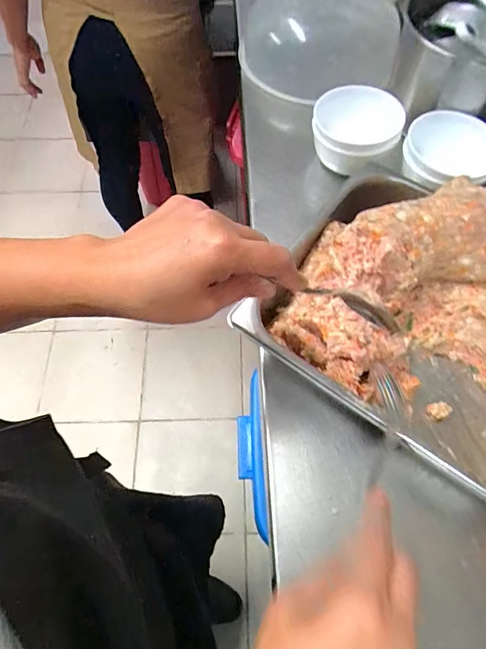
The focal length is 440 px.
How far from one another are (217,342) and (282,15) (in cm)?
91.3

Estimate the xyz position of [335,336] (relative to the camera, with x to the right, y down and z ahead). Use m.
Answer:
(0.085, 0.011, 0.401)

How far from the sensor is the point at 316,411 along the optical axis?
457 millimetres

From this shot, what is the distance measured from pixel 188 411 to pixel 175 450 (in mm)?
120

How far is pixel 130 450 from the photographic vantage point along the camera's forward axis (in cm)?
128.6

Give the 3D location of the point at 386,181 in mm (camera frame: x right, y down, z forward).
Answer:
(157, -156, 476)

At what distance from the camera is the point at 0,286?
27.1cm

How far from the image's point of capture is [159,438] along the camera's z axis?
1.298m

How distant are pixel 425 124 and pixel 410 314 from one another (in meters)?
0.239

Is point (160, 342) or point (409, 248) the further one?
point (160, 342)

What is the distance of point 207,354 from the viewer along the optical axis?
4.506 feet

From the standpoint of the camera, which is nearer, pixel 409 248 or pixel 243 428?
pixel 409 248

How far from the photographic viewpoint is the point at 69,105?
1.007 metres

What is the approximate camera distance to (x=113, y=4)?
783mm

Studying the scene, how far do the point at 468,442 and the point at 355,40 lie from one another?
0.526m

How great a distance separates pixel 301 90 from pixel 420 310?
385 mm

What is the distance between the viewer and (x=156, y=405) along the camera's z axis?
1.330 meters

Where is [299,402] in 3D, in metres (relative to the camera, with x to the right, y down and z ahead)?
(0.061, 0.084, 0.465)

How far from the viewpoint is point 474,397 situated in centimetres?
42.3

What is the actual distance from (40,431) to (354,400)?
23.6cm

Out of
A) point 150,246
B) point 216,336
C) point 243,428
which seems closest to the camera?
point 150,246

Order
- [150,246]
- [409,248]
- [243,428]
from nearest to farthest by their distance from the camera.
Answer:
[150,246] → [409,248] → [243,428]

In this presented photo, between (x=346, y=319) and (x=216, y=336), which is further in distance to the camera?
(x=216, y=336)
